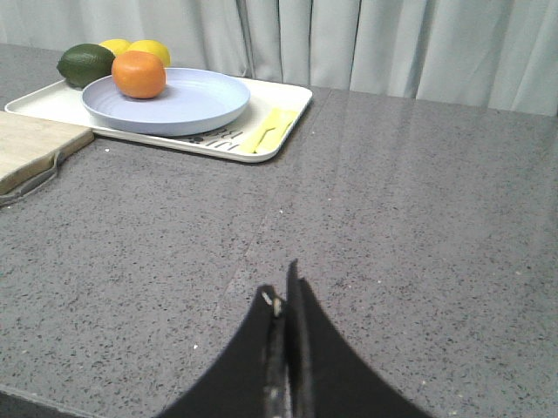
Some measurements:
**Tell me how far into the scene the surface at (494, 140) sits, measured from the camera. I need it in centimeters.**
Close to 59.5 cm.

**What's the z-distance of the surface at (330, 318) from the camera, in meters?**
That's 0.312 m.

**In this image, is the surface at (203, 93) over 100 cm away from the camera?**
No

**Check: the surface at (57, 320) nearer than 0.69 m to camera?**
Yes

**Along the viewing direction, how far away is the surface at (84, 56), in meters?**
Roughly 0.644 m from the viewpoint.

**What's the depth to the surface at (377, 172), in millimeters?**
The surface at (377, 172) sits about 501 mm away.

